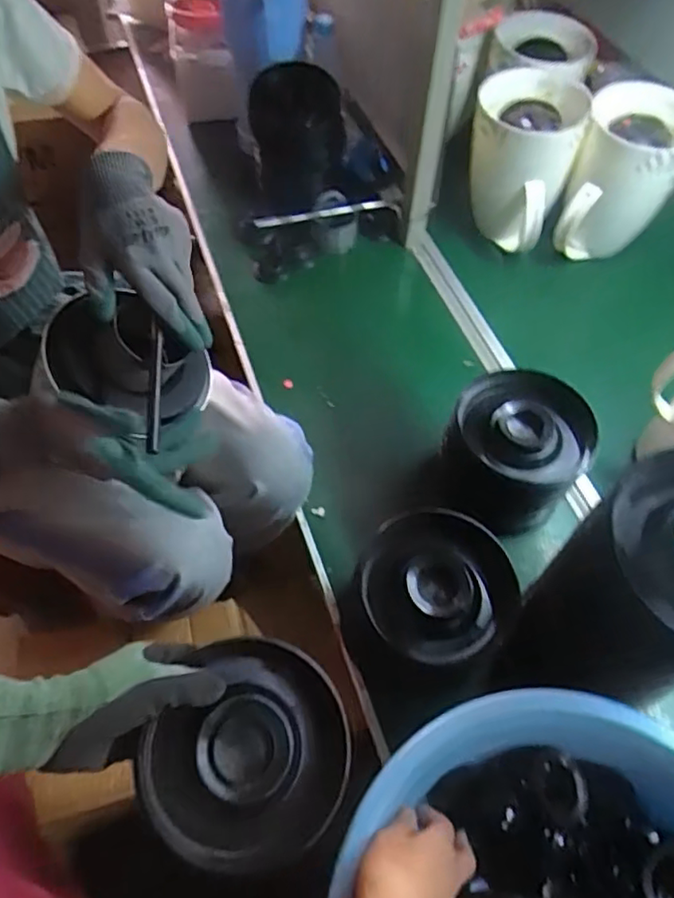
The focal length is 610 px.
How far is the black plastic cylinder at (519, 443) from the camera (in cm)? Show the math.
Endpoints: (519, 369), (519, 536)
Physical size ≈ 19.9 cm
Apparent size = 536 − 369 = 167 px
Distance from the camera = focal length × physical size ÷ apparent size = 610 × 19.9 ÷ 167 = 72.7 cm
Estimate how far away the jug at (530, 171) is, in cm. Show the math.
Endpoints: (539, 68), (509, 252)
Physical size ≈ 29.0 cm
Apparent size = √((539 − 509)² + (252 − 68)²) = 186 px
Distance from the camera = focal length × physical size ÷ apparent size = 610 × 29.0 ÷ 186 = 95.1 cm
